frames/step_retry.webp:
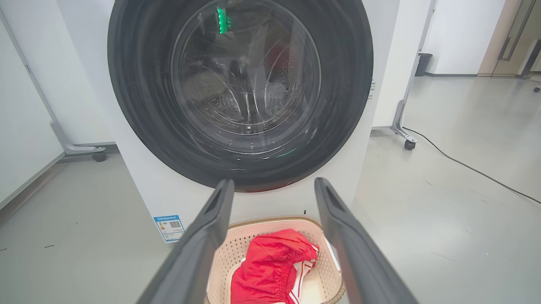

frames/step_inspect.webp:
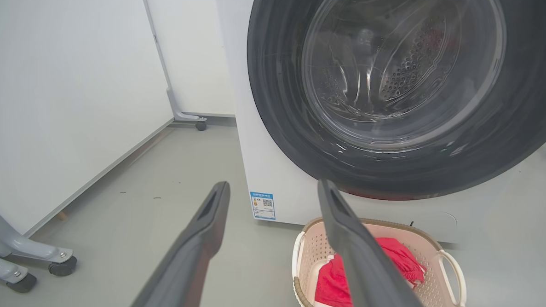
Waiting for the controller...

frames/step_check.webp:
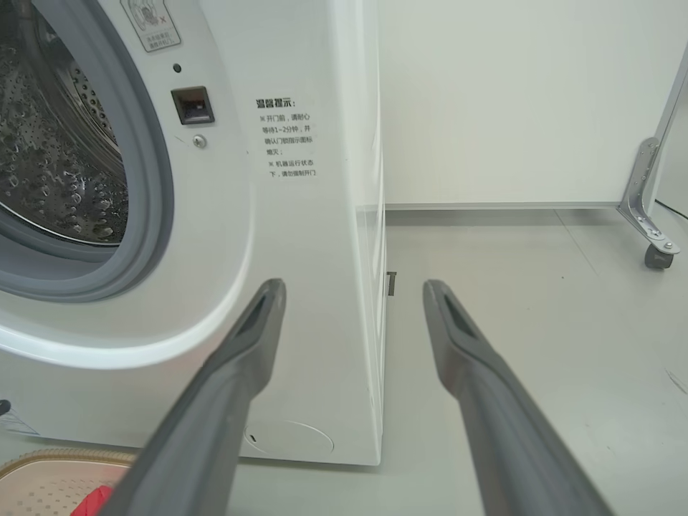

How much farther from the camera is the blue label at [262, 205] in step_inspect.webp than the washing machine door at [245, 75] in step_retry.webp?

0.22 m

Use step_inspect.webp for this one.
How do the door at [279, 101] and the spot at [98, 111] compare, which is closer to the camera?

The door at [279, 101]

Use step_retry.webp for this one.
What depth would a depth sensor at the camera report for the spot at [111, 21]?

0.31 m

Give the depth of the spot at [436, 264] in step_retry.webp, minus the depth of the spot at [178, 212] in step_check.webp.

0.39 m

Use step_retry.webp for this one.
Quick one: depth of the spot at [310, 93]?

0.46 m

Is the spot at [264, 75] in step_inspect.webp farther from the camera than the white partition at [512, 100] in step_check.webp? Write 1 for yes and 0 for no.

0

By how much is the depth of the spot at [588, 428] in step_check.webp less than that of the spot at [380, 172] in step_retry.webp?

0.62 m

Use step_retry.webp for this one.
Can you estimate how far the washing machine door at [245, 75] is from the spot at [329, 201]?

0.42 m

